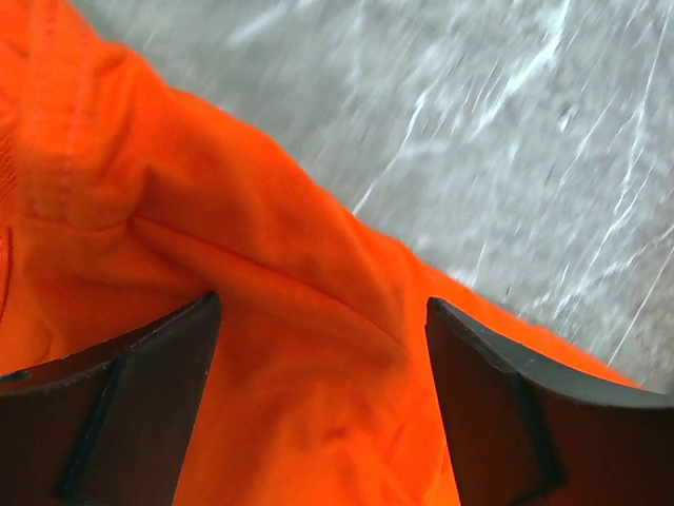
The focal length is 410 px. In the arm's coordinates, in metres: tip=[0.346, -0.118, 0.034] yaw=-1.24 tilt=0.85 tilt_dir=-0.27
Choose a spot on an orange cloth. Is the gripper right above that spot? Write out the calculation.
Orange cloth: at (145, 200)
Where the gripper would land: (300, 294)
Error right in the image ≈ -0.052 m
Error up in the image ≈ 0.038 m
Image right, in the arm's axes = (cos(yaw), sin(yaw)) = (cos(-1.24), sin(-1.24)) = (0.325, -0.946)
Image up, in the arm's axes = (-sin(yaw), cos(yaw)) = (0.946, 0.325)
Move = error right × image right + error up × image up = -0.052 × (0.325, -0.946) + 0.038 × (0.946, 0.325) = (0.019, 0.062) m
Goal = tip + move = (0.346, -0.118) + (0.019, 0.062) = (0.365, -0.056) m
Distance to move = √(0.019² + 0.062²) = 0.065 m
Lined up (within 0.02 m)? 0.065 ≥ 0.02, so no
